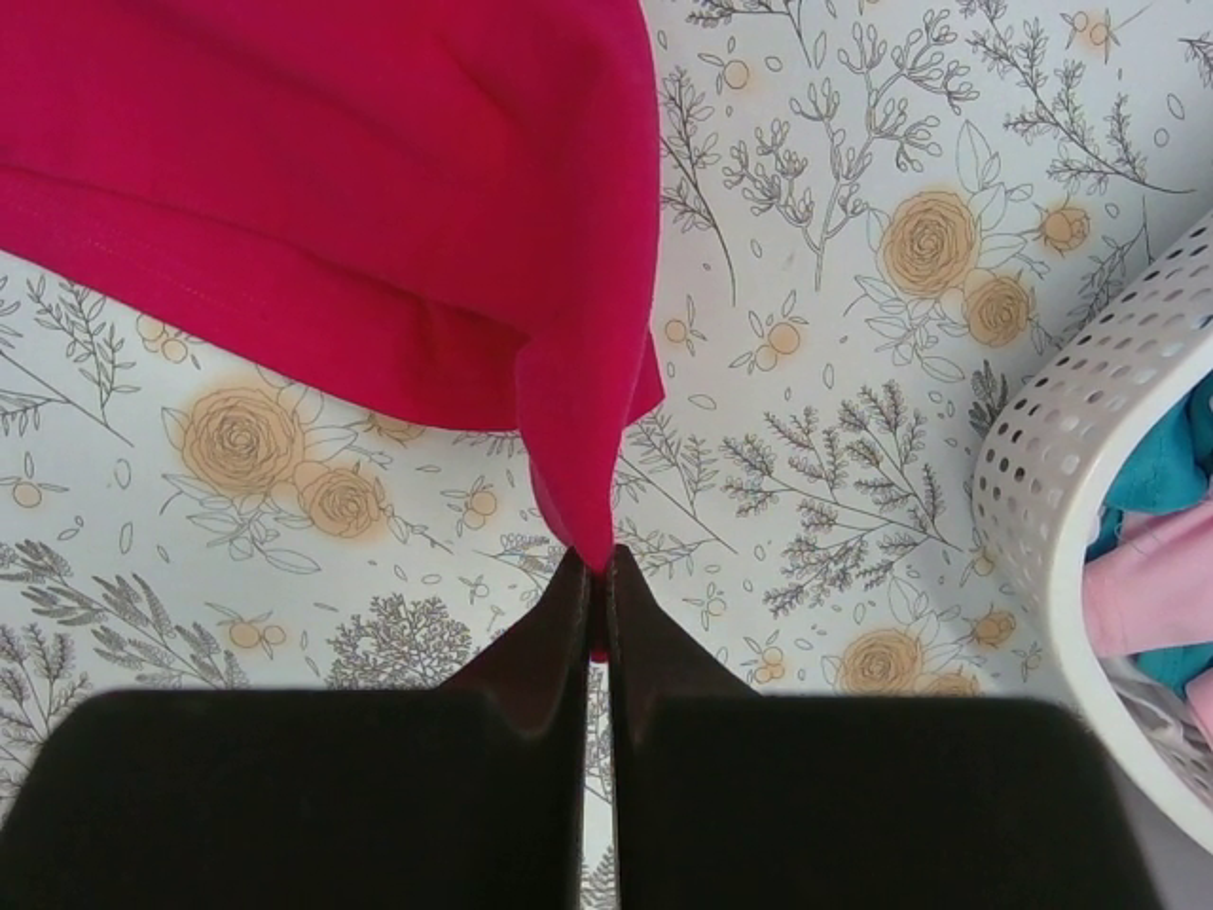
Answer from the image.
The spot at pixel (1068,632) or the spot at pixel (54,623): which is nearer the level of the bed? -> spot at pixel (54,623)
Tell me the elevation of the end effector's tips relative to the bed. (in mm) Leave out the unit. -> 137
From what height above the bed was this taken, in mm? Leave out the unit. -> 274
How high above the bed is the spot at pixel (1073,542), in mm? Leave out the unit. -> 88
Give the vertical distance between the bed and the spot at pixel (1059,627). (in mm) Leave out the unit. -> 89
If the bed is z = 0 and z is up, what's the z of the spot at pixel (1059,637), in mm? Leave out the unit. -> 89
